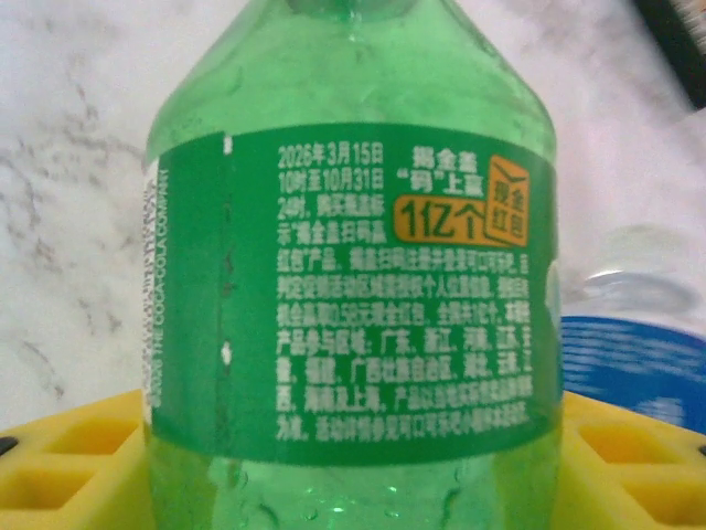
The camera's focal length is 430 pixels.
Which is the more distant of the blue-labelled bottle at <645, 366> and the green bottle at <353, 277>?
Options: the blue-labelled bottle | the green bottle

the blue-labelled bottle

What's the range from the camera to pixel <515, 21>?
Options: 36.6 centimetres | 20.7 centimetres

20.7 centimetres

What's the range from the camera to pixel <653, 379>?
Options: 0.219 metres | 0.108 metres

0.108 metres

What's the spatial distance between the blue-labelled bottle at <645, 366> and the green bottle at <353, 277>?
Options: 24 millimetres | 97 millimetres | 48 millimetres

97 millimetres

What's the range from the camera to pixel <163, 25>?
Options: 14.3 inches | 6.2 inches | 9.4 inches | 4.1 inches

6.2 inches

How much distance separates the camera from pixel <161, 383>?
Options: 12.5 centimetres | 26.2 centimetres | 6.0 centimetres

6.0 centimetres

